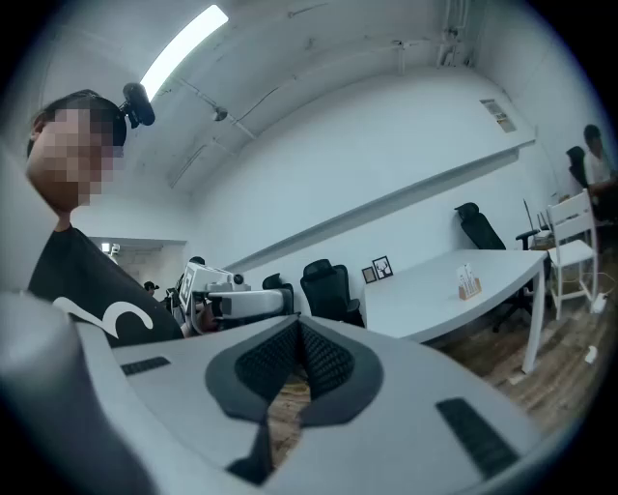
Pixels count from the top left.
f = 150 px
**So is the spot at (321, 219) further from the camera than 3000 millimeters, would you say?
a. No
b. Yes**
a

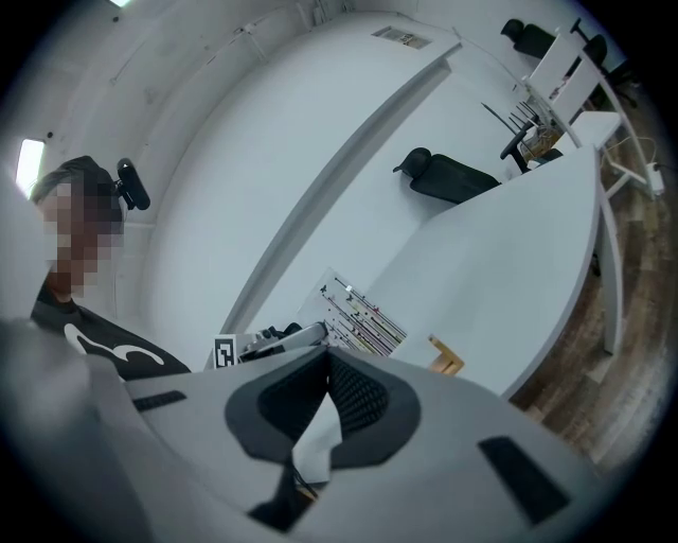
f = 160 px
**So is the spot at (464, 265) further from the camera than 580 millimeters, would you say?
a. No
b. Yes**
a

